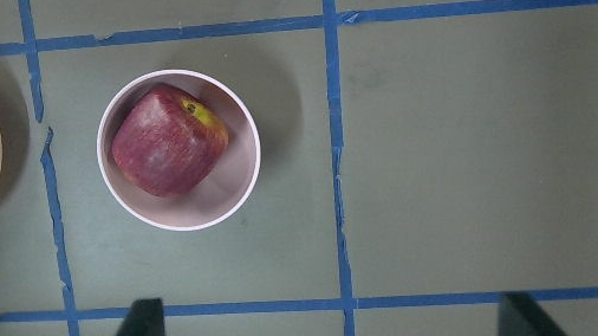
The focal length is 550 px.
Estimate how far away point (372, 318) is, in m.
0.465
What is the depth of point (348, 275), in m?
0.460
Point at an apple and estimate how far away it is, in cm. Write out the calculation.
Position in the image: (170, 141)
Endpoints: (139, 187), (197, 100)
Span in the image = √((197 − 139)² + (187 − 100)²) = 105 px
Actual span ≈ 7.5 cm
Distance = focal length × actual span / span in the image = 550 × 7.5 / 105 = 39.3 cm
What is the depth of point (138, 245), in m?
0.470
